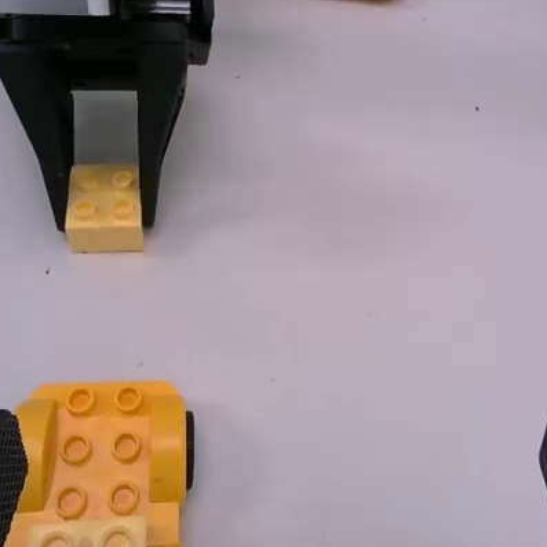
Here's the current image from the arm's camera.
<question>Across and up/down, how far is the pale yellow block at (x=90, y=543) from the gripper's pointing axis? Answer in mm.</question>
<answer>left: 52 mm and down: 66 mm</answer>
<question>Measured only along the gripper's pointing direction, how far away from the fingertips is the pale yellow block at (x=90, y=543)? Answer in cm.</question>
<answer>2.5 cm</answer>
